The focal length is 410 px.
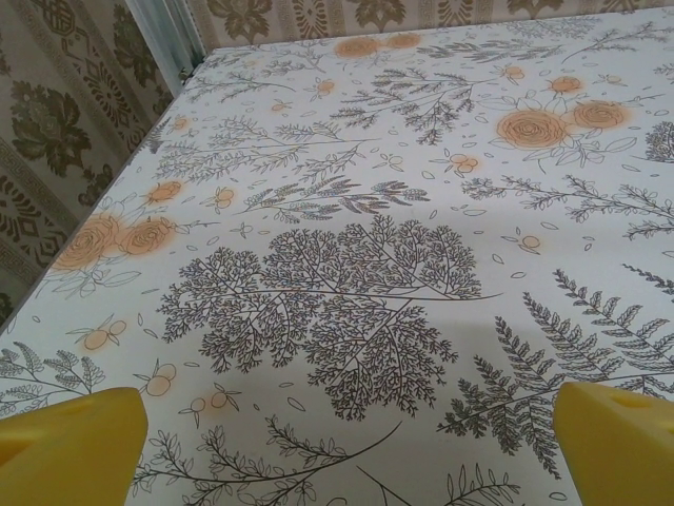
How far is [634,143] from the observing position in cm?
22.9

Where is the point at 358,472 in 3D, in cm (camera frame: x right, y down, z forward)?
(0.6, 7.8, 14.5)

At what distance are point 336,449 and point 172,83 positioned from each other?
43.5 cm

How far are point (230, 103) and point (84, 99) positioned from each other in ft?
0.429

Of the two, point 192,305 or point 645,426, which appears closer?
point 645,426

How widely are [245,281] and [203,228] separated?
5.3cm

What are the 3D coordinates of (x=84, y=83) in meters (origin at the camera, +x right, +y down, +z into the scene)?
(-0.219, -0.145, 0.348)

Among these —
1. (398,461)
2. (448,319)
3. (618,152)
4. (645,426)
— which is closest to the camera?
(645,426)

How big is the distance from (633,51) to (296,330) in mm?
308

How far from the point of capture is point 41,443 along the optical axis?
0.068 meters

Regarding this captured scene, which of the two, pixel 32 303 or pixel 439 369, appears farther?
pixel 32 303

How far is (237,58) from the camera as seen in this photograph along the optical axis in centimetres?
38.6

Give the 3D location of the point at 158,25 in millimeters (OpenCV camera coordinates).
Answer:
(-186, -232, 414)

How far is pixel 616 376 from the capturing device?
0.497ft

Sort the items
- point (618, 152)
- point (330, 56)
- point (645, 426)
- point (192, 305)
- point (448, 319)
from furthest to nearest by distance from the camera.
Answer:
point (330, 56), point (618, 152), point (192, 305), point (448, 319), point (645, 426)

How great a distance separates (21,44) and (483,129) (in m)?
0.332

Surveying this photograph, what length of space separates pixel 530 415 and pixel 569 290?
0.060m

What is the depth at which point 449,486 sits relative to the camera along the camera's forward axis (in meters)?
0.138

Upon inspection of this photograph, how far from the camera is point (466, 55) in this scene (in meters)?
0.322

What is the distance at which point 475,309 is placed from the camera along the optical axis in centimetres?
17.9

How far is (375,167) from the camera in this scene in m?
0.251

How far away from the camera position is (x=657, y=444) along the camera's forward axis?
6.3 centimetres

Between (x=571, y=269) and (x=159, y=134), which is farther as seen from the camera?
(x=159, y=134)
